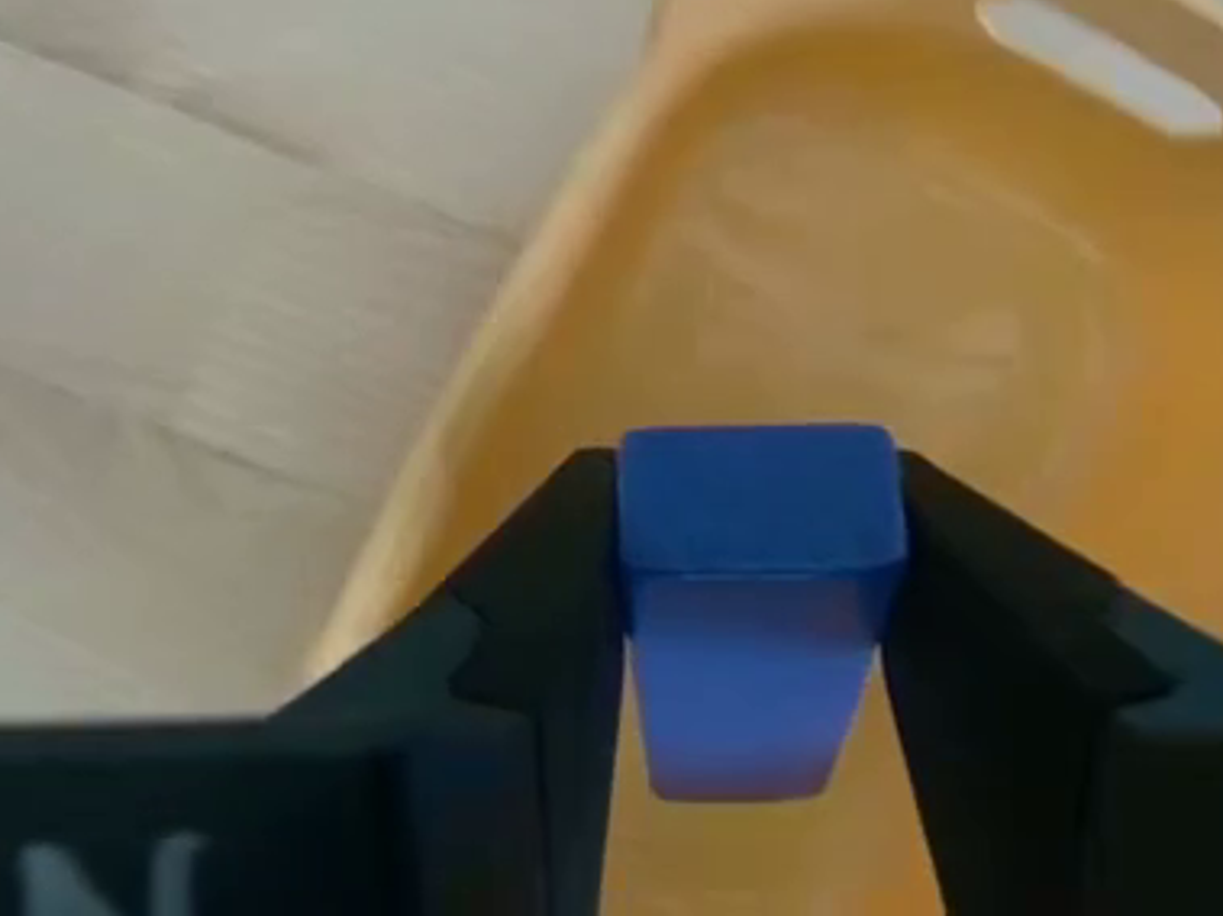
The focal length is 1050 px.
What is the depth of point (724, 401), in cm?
16.7
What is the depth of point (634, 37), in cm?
16.7
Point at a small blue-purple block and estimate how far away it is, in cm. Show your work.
Pixel: (763, 530)
Opposite edges: (630, 612), (885, 612)
Size in the image = 885 - 630 = 255 px
Physical size ≈ 2.2 cm
Depth = focal length * physical size / size in the image = 1050 * 2.2 / 255 = 9.1 cm
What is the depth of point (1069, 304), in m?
0.170
